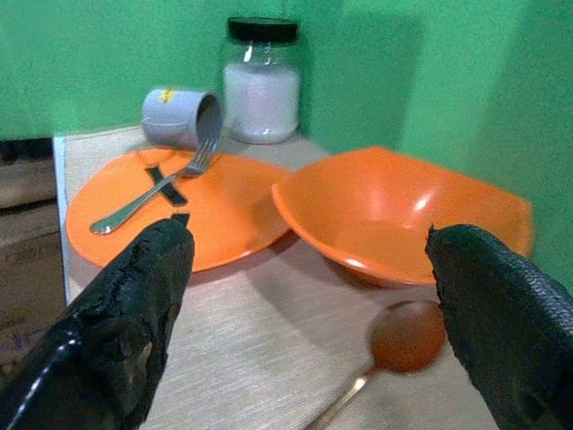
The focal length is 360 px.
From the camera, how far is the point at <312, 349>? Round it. 9 inches
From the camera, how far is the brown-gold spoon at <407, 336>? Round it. 9 inches
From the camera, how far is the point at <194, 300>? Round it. 10 inches
